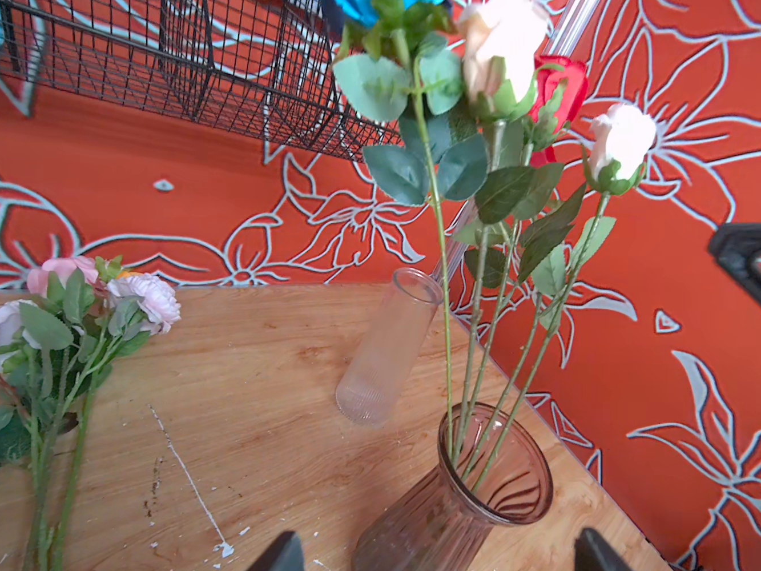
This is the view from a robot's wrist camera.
Someone says the vase @ (417, 548) is nearer to the camera than the stem @ (417, 98). Are they right? No
Assuming the vase @ (417, 548) and the stem @ (417, 98) were identical in real size, which would cover more pixels, the vase @ (417, 548) or the stem @ (417, 98)? The stem
